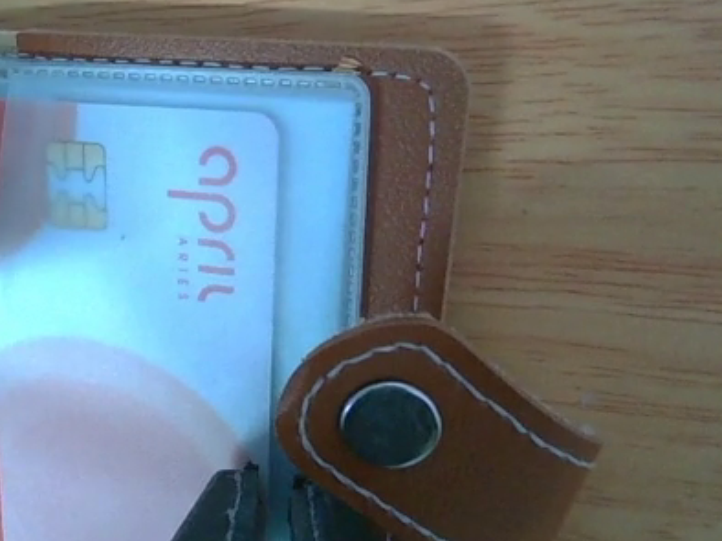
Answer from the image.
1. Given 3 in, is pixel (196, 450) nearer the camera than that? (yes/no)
No
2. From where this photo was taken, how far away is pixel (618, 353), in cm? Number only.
8.9
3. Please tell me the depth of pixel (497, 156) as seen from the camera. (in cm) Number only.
8.7
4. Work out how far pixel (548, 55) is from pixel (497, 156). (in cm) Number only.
1.2
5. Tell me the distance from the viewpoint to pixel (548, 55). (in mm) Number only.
84
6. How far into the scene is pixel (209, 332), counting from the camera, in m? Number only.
0.090
